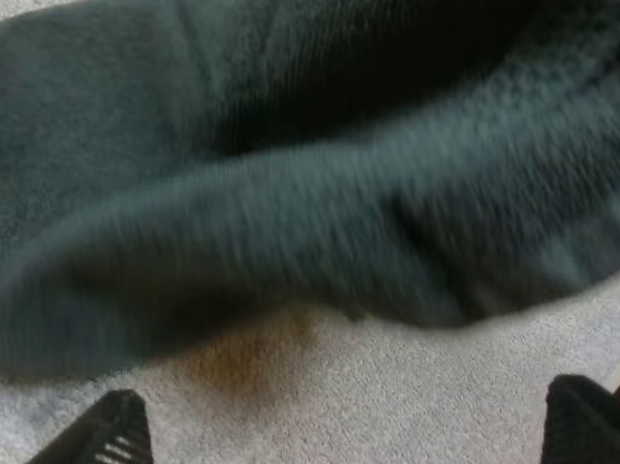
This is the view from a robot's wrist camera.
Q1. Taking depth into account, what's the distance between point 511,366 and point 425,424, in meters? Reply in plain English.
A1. The vector from point 511,366 to point 425,424 has a length of 0.067 m.

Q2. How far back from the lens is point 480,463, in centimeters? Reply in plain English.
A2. From where the picture was taken, point 480,463 is about 34.9 cm away.

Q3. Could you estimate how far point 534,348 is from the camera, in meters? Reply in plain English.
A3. The estimated depth of point 534,348 from the camera is 0.400 m.

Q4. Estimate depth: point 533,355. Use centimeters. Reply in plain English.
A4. The z-distance from the camera to point 533,355 is 39.7 cm.

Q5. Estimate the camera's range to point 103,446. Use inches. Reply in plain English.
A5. The estimated depth of point 103,446 from the camera is 3.5 in.

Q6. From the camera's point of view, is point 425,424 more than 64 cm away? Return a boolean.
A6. false

